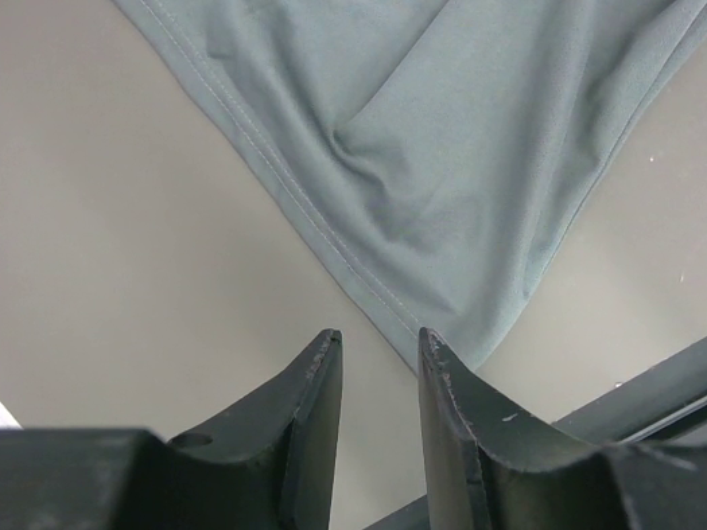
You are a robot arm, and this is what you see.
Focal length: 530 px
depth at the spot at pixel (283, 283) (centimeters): 29.8
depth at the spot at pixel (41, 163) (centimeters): 31.5
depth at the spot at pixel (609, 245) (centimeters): 25.8
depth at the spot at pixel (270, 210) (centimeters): 29.1
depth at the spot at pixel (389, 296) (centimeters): 28.7
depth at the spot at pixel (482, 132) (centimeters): 25.9
